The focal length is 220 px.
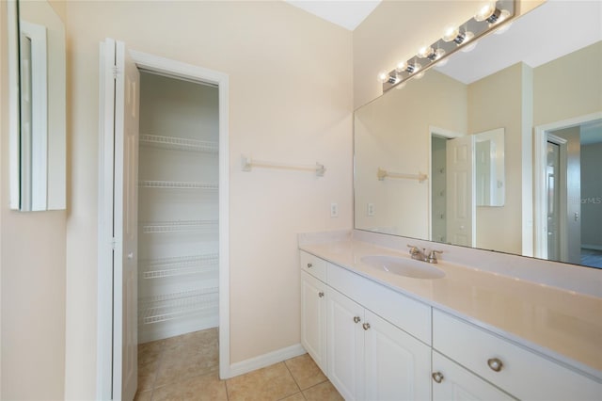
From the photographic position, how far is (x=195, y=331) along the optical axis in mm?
2055

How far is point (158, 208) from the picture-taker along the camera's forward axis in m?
1.94

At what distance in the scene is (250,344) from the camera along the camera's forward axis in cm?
156

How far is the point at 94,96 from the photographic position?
1.20m

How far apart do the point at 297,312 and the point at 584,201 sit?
5.45ft

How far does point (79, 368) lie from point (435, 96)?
8.49 feet

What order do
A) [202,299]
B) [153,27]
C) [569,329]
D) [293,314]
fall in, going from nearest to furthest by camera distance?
[569,329] < [153,27] < [293,314] < [202,299]

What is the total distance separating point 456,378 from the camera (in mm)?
698

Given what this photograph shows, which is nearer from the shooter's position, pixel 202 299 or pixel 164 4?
pixel 164 4

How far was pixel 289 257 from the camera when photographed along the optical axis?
169 centimetres

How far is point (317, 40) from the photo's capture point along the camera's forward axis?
5.96 feet

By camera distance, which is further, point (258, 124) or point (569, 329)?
point (258, 124)

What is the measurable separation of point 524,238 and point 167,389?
2.15 m

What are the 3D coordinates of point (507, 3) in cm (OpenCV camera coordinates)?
(96, -92, 102)

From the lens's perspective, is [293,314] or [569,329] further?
[293,314]

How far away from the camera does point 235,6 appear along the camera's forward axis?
1.53m

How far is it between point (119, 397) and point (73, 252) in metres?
0.78

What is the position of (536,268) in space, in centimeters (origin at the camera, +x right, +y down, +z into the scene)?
(98, 28, 91)

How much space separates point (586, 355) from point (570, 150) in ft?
2.61

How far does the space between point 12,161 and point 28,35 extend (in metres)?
0.53

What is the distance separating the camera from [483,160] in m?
1.15

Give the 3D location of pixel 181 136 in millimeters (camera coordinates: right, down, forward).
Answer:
(-1101, -583, 2020)

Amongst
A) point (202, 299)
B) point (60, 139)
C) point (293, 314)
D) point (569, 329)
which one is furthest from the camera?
point (202, 299)
